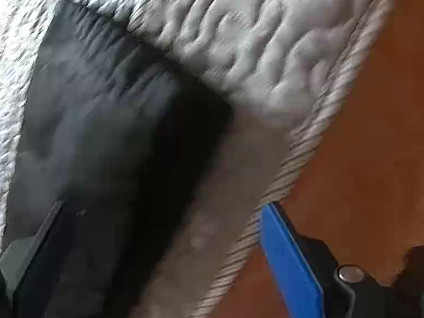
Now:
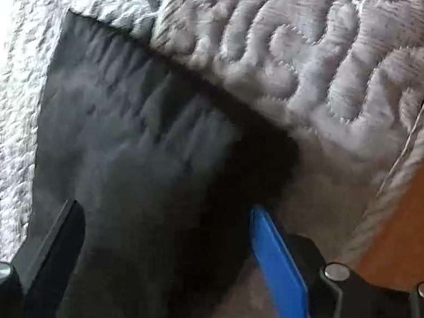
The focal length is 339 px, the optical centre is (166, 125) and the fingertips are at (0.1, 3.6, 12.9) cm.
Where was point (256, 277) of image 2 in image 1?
[196, 219]
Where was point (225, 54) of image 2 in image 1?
[184, 36]
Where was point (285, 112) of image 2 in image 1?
[224, 81]
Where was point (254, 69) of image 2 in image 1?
[204, 48]
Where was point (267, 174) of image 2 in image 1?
[206, 127]
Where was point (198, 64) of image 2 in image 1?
[163, 43]
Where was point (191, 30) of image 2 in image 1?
[160, 16]
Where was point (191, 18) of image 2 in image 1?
[161, 7]
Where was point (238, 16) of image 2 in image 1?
[197, 6]
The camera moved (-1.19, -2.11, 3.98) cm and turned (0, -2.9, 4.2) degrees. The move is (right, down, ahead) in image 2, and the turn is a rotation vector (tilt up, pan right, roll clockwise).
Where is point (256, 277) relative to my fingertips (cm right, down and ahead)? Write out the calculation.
Match in image 1: (196, 219)
Lens distortion: too large to triangulate
Depth by eye ~ 14.8 cm
Right of the camera ~ 4.4 cm
Down from the camera ~ 7.4 cm
Offset = (right, down, depth) - fingertips = (4.4, 7.4, 14.8) - (0.1, 3.6, 12.9) = (4.3, 3.8, 1.9) cm
Between the fingers? no
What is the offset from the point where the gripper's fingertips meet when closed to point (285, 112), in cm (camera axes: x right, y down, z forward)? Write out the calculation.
Match in image 1: (224, 81)
Lens distortion: too large to triangulate
Depth by eye ~ 13.7 cm
Right of the camera ~ 5.0 cm
Down from the camera ~ -0.5 cm
Offset = (right, down, depth) - fingertips = (5.0, -0.5, 13.7) - (0.1, 3.6, 12.9) = (4.9, -4.1, 0.8) cm
Between the fingers? no
